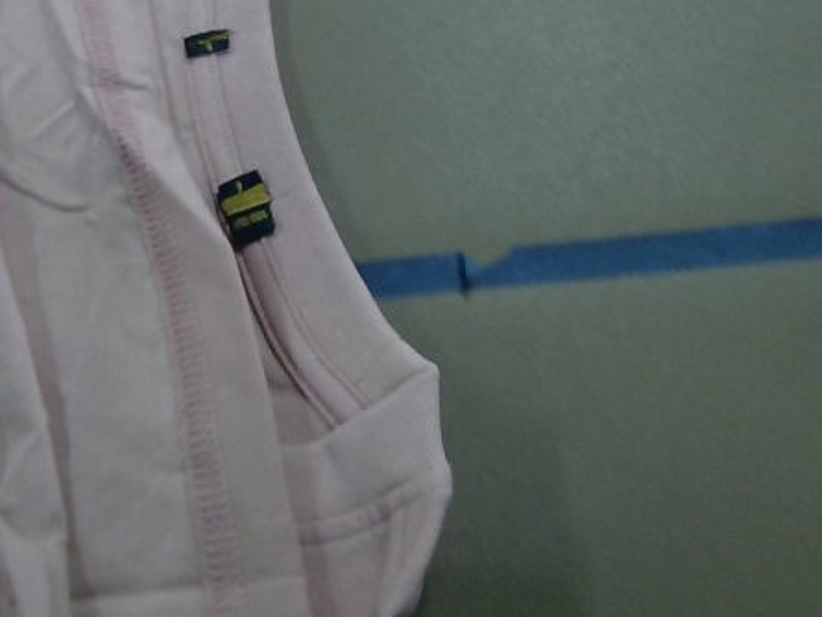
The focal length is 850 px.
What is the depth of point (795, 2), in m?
0.22
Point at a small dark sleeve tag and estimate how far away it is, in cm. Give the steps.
Pixel: (244, 200)
Endpoints: (234, 179), (258, 238)
Size in the image = √((258 − 234)² + (238 − 179)²) = 64 px
Physical size ≈ 1.7 cm
Depth = focal length × physical size ÷ size in the image = 850 × 1.7 ÷ 64 = 22.6 cm
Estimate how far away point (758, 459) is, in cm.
18.2
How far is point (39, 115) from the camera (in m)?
0.23
